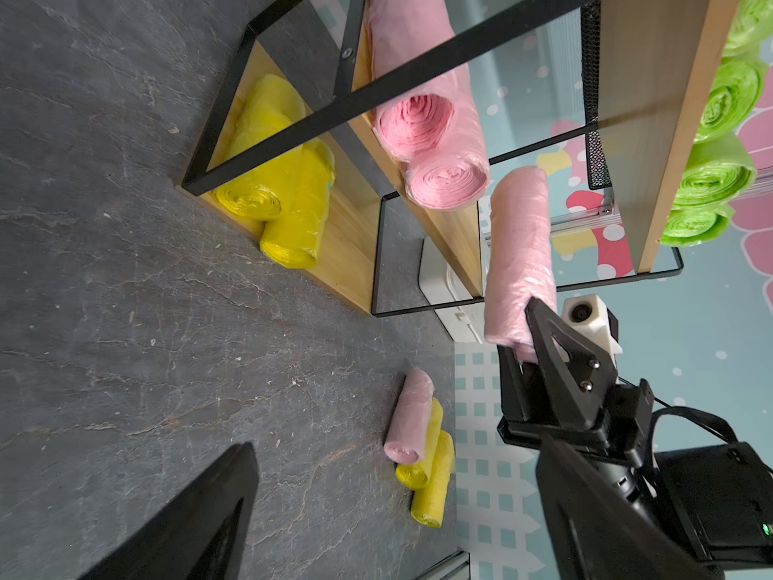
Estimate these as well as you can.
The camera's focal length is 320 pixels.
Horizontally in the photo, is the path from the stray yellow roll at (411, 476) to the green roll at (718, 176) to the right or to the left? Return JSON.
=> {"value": "right"}
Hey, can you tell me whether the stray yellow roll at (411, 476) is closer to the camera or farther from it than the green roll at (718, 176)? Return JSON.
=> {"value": "farther"}
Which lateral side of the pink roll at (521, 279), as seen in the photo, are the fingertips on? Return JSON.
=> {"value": "left"}
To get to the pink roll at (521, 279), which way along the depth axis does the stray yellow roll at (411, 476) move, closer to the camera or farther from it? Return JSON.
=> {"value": "closer"}
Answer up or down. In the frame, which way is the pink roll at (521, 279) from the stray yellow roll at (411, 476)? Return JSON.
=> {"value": "up"}
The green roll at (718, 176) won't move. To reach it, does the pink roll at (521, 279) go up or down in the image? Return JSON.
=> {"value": "up"}
